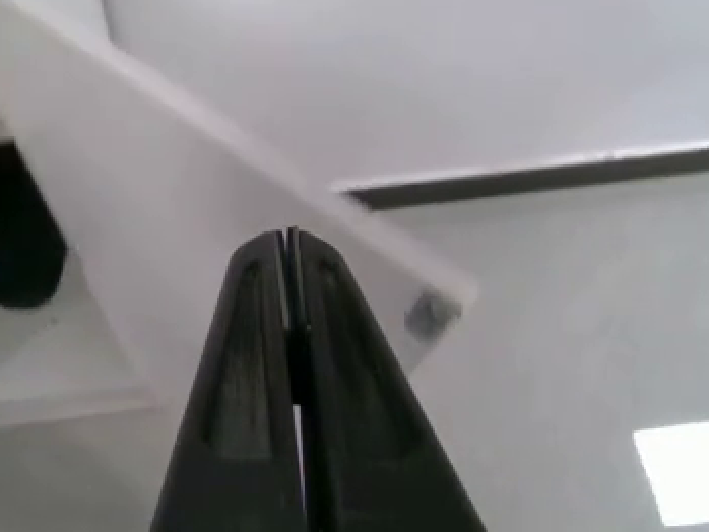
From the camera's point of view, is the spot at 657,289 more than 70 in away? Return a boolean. False
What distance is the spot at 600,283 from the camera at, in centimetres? Approximately 112 cm
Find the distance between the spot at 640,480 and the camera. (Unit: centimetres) Approximately 101 cm
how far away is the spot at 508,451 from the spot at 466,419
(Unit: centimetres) Approximately 7 cm
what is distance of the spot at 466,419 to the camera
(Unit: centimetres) Approximately 101 cm
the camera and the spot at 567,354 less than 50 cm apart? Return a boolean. False
